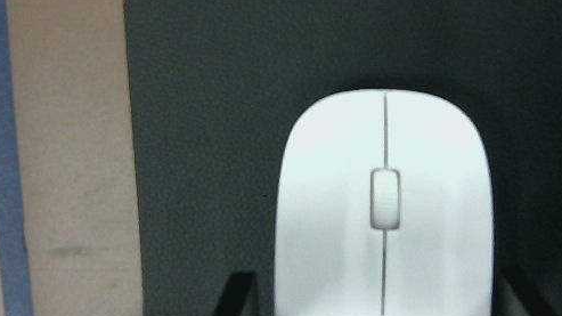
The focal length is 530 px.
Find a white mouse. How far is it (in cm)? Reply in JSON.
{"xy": [384, 240], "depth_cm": 14.2}
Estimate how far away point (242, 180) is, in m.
0.16
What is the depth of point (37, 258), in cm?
17.0
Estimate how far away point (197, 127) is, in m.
0.16
